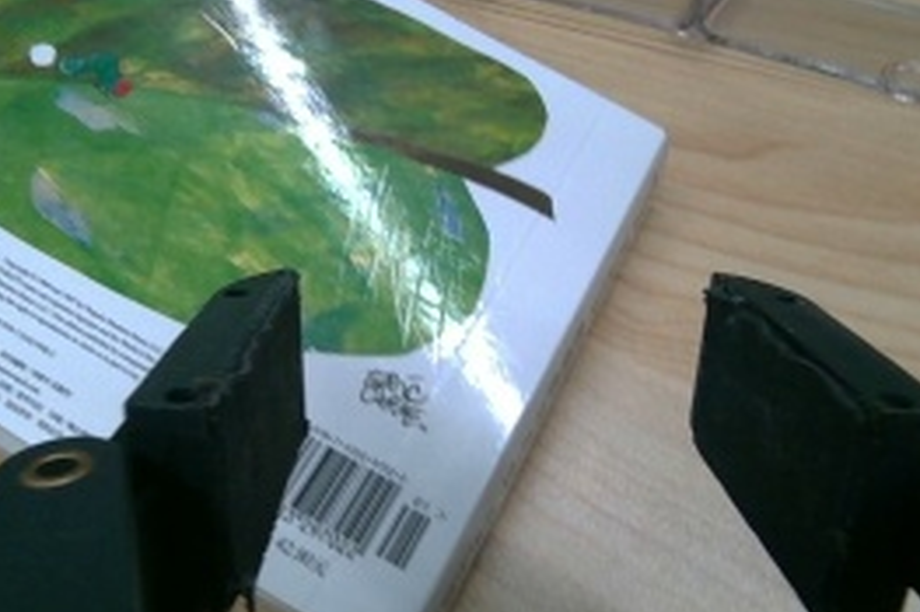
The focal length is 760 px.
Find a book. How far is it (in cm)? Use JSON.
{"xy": [197, 113], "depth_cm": 15.7}
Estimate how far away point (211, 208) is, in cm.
14.8
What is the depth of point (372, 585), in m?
0.120
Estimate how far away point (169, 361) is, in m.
0.076
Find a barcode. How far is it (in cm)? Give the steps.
Pixel: (344, 494)
Edge pixels: (321, 533), (355, 464)
Size in the image = sqrt((355 - 321)**2 + (533 - 464)**2) = 77 px
True size ~ 1.2 cm
Distance from the camera = focal length * true size / size in the image = 760 * 1.2 / 77 = 11.8 cm
